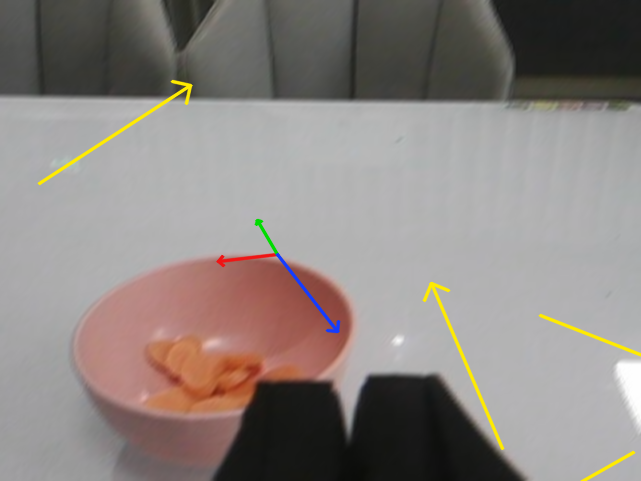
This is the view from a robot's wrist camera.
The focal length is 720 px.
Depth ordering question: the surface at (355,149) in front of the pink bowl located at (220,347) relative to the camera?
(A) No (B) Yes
A
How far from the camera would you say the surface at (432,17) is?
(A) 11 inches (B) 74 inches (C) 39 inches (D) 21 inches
C
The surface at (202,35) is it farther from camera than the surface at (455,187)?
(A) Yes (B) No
A
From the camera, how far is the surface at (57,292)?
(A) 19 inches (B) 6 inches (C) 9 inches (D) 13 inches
A
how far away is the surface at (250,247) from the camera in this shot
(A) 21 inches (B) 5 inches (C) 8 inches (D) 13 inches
A
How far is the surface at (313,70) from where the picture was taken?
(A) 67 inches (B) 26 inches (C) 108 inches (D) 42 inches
D
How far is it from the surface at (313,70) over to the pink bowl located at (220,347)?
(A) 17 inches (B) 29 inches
B
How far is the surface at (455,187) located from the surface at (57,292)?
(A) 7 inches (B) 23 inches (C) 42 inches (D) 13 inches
D
